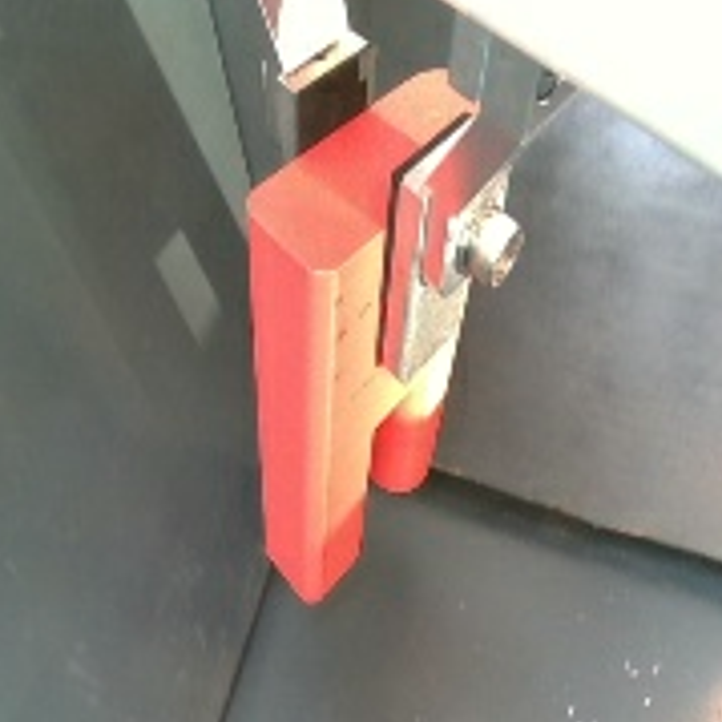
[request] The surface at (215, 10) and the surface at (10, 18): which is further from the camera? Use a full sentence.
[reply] Seen from the camera, of the surface at (215, 10) and the surface at (10, 18) the further one is the surface at (215, 10).
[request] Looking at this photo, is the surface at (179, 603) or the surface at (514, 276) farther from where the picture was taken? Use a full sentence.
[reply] As for the surface at (179, 603) and the surface at (514, 276), the farther away is the surface at (514, 276).
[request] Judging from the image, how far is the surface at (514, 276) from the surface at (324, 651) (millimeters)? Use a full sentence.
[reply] The estimated distance from the surface at (324, 651) to the surface at (514, 276) is 121 mm.
